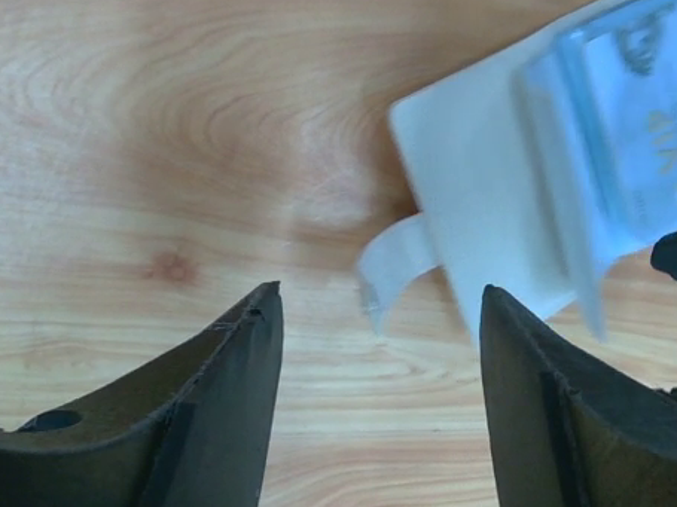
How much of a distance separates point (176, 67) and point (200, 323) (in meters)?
0.085

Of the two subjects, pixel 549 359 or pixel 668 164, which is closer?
pixel 549 359

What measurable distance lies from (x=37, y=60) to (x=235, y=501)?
14.7cm

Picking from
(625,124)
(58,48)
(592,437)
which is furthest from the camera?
(625,124)

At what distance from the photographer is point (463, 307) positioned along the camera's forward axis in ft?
0.813

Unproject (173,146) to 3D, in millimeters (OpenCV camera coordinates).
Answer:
(-52, -34, 208)

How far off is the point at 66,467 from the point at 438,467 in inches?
9.59

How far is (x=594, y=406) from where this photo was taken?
0.265ft

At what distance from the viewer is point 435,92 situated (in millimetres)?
222

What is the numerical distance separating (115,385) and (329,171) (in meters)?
0.145

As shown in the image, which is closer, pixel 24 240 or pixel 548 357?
pixel 548 357

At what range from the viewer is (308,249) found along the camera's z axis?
0.230 m

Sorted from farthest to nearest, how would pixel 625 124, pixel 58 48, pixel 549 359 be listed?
pixel 625 124, pixel 58 48, pixel 549 359

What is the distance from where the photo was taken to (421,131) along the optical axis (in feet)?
0.732

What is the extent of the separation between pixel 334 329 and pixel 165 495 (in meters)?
0.171

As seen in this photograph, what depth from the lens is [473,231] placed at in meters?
0.237

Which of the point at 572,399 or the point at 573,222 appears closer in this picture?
the point at 572,399

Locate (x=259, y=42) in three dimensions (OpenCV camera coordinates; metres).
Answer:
(-0.025, -0.068, 0.206)

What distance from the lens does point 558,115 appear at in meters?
0.235

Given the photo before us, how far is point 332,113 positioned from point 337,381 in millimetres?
100

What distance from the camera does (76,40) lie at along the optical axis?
0.192 m

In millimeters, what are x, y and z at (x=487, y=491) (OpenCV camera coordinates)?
(66, 105, 284)

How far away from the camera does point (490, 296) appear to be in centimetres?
13.7
